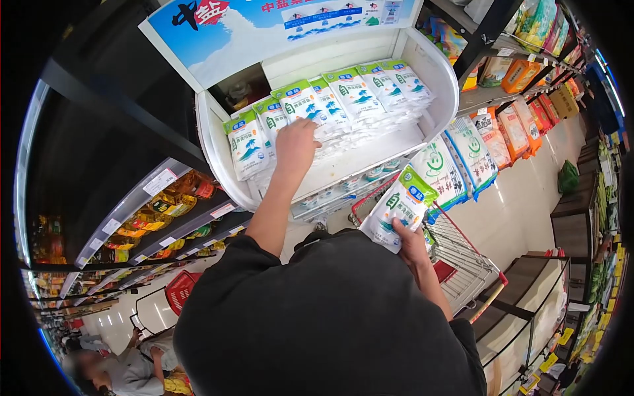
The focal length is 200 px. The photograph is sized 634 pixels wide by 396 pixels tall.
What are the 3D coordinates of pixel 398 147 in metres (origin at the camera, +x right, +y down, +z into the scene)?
(0.252, -0.184, 0.641)

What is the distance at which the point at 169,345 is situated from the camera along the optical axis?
2.108ft

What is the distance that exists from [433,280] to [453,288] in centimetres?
61.0

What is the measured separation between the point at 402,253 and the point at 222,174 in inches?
16.62

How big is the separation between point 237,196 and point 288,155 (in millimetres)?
138

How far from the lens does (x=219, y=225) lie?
42.59 inches

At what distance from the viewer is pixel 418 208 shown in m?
0.409

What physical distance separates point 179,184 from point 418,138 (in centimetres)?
83.9

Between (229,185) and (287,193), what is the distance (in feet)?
0.396

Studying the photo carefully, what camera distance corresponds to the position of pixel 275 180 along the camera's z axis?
409mm

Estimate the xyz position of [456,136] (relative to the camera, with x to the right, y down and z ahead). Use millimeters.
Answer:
(844, -417, 1054)

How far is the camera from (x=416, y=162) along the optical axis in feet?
3.417

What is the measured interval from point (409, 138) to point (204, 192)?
2.416 ft

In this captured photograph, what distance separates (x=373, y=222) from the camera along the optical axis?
443 millimetres

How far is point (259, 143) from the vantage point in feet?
1.595

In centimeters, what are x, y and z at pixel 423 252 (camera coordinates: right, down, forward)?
(21.9, 11.2, 40.4)

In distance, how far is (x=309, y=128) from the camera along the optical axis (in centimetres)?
41.5

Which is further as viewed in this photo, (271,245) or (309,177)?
(309,177)

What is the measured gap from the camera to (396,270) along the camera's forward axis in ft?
1.199
